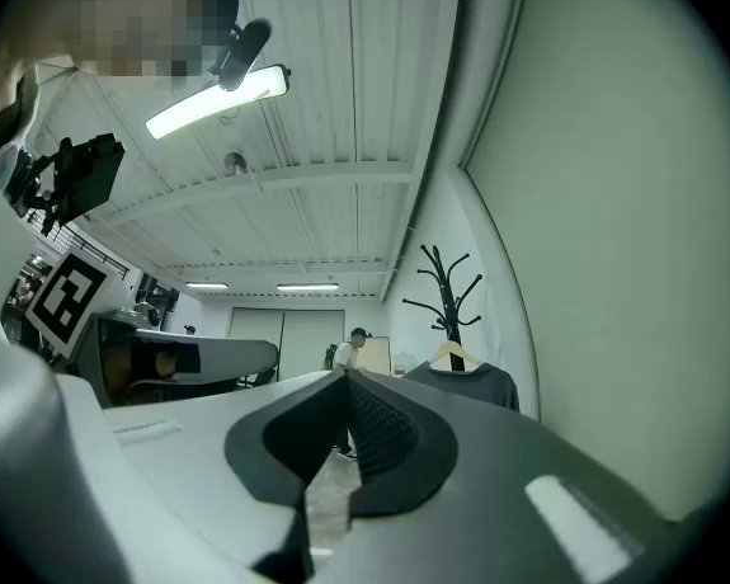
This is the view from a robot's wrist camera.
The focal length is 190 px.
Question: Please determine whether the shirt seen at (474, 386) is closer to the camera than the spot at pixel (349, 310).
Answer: yes

